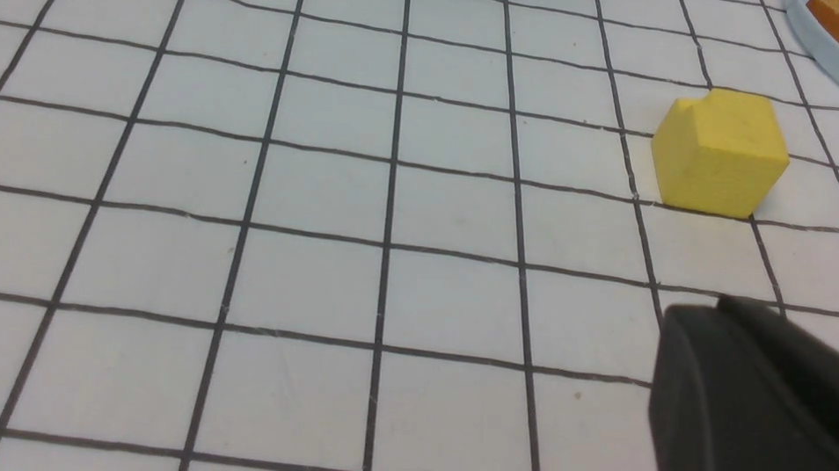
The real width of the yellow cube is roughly 5.0cm.
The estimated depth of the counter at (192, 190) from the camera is 26.3cm.
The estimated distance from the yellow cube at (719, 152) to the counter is 18.3cm.
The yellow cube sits 28.2cm from the camera.
